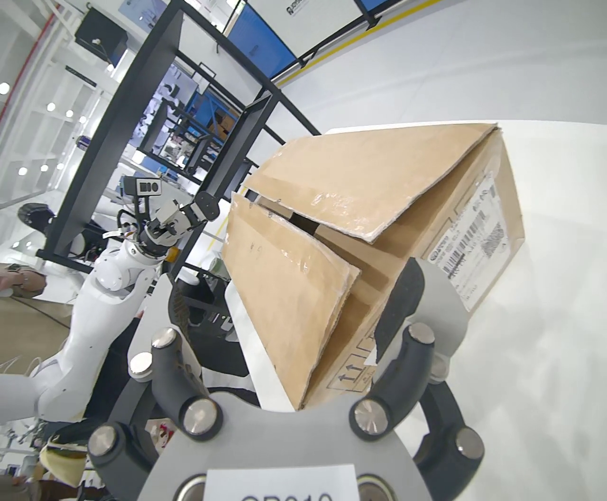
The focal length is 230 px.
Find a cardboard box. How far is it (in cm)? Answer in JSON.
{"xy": [334, 307], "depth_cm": 15.5}
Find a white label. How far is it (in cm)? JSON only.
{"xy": [317, 482], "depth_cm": 4.7}
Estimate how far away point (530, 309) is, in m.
0.209
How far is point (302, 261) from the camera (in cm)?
19.3
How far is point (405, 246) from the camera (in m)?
0.156
